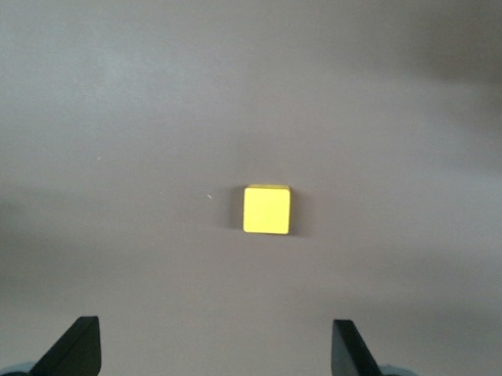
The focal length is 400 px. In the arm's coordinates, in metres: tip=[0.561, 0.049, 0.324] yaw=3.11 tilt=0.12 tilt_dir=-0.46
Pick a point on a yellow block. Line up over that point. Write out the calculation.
Yellow block: at (267, 203)
Where the gripper would land: (260, 222)
Offset right in the image ≈ 0.007 m
Offset up in the image ≈ 0.021 m
Image right, in the arm's axes = (cos(yaw), sin(yaw)) = (cos(3.11), sin(3.11)) = (-1.000, 0.032)
Image up, in the arm's axes = (-sin(yaw), cos(yaw)) = (-0.032, -1.000)
Move = offset right · image right + offset up · image up = 0.007 · (-1.000, 0.032) + 0.021 · (-0.032, -1.000) = (-0.008, -0.021) m
New position = tip + move = (0.561, 0.049) + (-0.008, -0.021) = (0.553, 0.028) m
Distance to move = √((-0.008)² + (-0.021)²) = 0.022 m
Lined up to begin with (within 0.02 m)? 0.022 ≥ 0.02, so no
